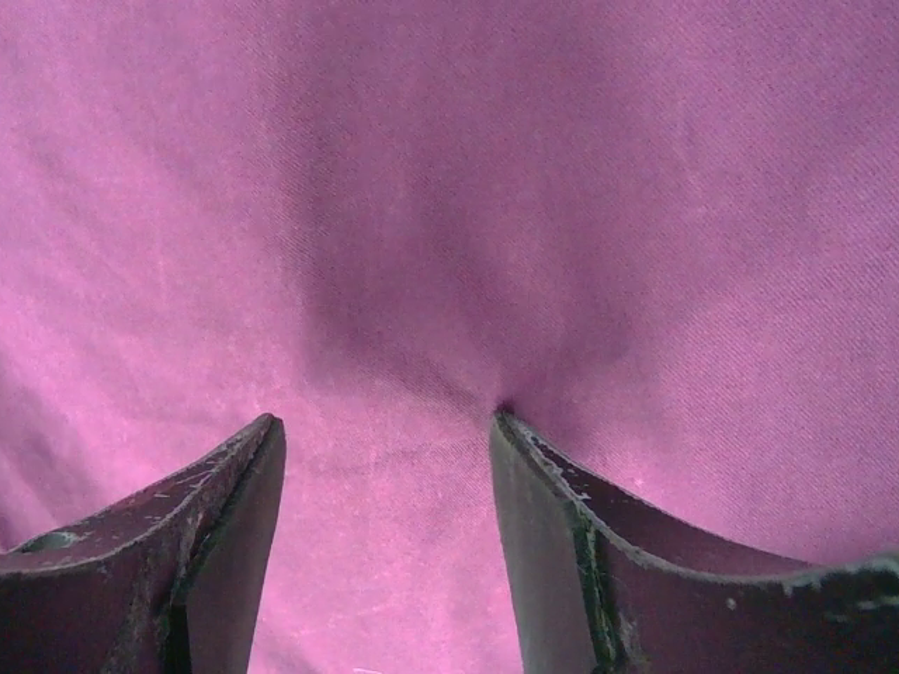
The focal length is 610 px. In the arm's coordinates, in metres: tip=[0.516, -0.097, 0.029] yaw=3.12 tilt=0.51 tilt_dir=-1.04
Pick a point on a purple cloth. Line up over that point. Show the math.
Purple cloth: pixel (367, 218)
Spot straight below the gripper: (395, 411)
Offset right in the image ≈ -0.006 m
Offset up in the image ≈ 0.050 m
Image right, in the arm's axes = (cos(yaw), sin(yaw)) = (cos(3.12), sin(3.12)) = (-1.000, 0.022)
Image up, in the arm's axes = (-sin(yaw), cos(yaw)) = (-0.022, -1.000)
Move = offset right * image right + offset up * image up = -0.006 * (-1.000, 0.022) + 0.050 * (-0.022, -1.000) = (0.005, -0.050) m
Goal = tip + move = (0.516, -0.097) + (0.005, -0.050) = (0.521, -0.147) m
Length of the move = sqrt(0.005^2 + (-0.050)^2) = 0.050 m
Lined up already (within 0.02 m)? 0.050 >= 0.02, so no
